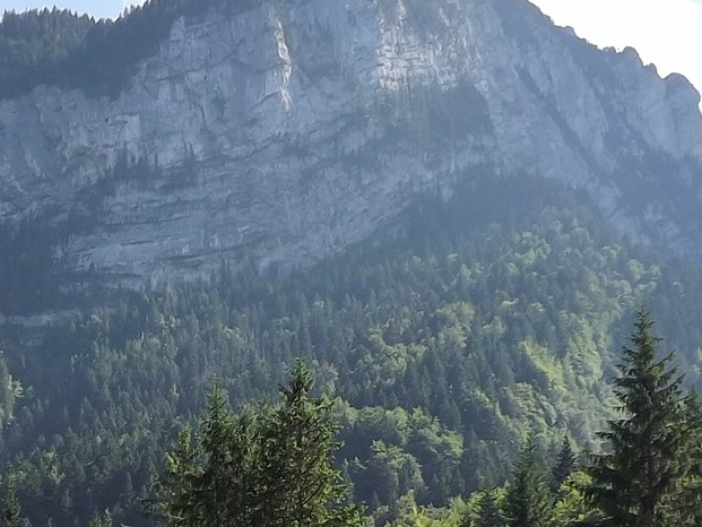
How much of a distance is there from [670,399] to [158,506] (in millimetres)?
16292

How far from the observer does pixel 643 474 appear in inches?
1023

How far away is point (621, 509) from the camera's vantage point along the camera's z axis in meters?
25.8

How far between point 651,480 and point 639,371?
263 centimetres

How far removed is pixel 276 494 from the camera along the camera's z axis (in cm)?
2598

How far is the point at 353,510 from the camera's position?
2827cm

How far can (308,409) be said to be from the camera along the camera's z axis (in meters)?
26.5

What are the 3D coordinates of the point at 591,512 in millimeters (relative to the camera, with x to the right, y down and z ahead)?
(7682, 8327, 36801)

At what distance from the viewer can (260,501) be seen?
25.9 meters

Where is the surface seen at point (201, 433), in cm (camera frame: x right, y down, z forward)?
(-461, 512, 3090)

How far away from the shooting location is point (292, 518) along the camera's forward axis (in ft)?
85.4

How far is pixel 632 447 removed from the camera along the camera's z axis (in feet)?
85.6

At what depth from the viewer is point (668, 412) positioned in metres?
26.3

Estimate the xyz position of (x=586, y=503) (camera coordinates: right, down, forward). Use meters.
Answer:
(5.66, 6.06, 27.78)
